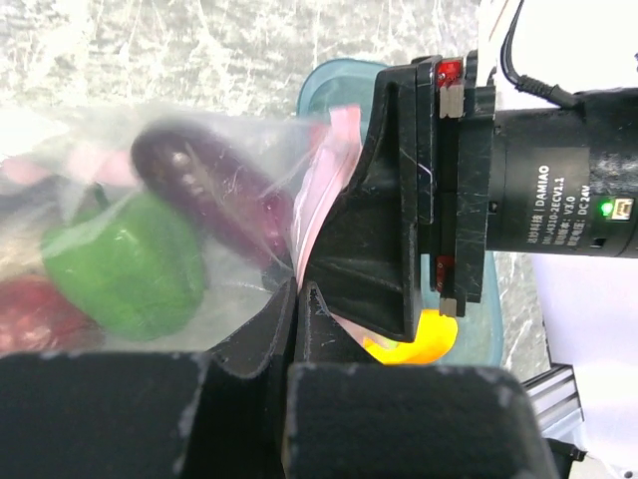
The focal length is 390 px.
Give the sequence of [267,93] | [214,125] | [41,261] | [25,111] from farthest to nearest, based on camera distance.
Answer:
[267,93] → [214,125] → [25,111] → [41,261]

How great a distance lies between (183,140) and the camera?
1.121 feet

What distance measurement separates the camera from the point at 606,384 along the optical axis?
2.061 feet

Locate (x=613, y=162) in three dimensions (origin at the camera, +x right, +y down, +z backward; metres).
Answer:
(0.096, -0.026, -0.126)

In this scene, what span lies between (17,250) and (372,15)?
50.2 cm

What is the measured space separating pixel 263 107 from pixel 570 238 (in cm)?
35.2

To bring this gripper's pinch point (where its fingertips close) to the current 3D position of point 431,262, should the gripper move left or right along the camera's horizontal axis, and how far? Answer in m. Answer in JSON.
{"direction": "right", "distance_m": 0.051}

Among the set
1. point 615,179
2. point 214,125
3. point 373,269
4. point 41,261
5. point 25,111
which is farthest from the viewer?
point 214,125

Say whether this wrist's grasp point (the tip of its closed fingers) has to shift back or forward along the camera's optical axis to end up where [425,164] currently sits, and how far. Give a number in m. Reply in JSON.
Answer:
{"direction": "back", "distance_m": 0.023}

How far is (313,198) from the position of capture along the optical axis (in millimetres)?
160

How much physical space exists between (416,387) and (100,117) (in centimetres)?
37.9

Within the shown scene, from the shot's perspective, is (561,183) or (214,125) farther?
(214,125)

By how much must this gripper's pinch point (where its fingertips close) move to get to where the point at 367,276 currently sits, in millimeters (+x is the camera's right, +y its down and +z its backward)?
(27, -3, -14)

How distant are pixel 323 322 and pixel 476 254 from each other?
0.07 m

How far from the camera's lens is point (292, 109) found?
17.36 inches

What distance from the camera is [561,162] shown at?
0.13 metres

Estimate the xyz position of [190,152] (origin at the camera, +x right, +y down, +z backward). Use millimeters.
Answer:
(-110, -78, -339)

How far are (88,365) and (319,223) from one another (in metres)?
0.13

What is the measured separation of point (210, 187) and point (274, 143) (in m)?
0.10

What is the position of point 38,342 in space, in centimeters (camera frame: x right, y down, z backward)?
(-18.8, 6.8, -26.0)

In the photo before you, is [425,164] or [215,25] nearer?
[425,164]

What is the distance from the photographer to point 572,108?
0.446 feet

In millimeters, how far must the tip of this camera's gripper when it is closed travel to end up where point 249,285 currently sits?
223

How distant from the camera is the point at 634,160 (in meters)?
0.12

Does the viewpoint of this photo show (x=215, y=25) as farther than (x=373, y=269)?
Yes

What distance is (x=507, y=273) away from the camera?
0.61m

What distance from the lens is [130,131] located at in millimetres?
338
